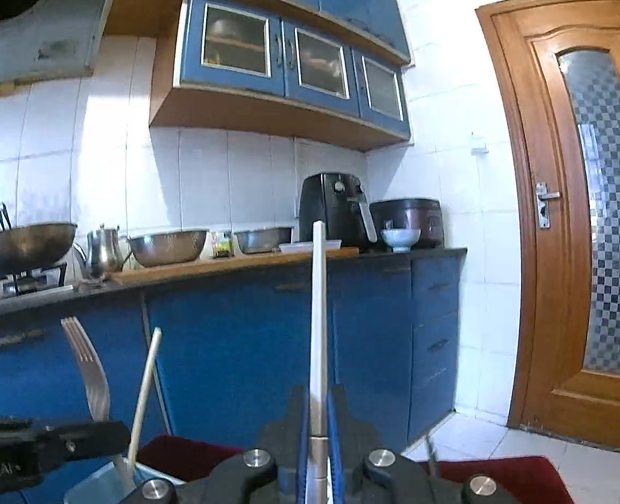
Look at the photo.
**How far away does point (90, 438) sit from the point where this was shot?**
roughly 11.3 centimetres

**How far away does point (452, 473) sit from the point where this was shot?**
roughly 29.1 centimetres

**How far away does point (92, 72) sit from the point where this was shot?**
roughly 86.7 centimetres

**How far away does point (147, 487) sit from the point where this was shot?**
roughly 5.7 centimetres

